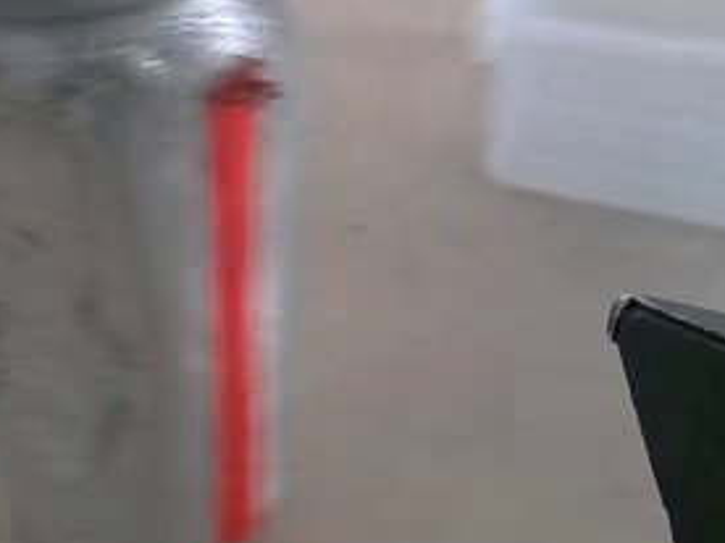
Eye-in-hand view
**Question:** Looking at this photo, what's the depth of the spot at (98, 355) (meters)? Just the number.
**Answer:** 0.14

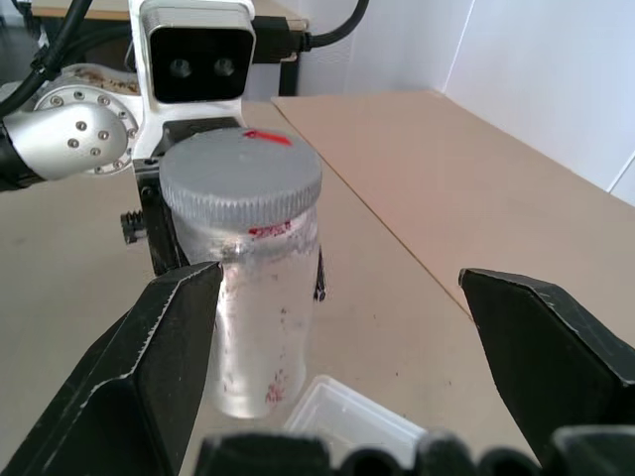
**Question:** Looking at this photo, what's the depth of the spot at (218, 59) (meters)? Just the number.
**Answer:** 0.16

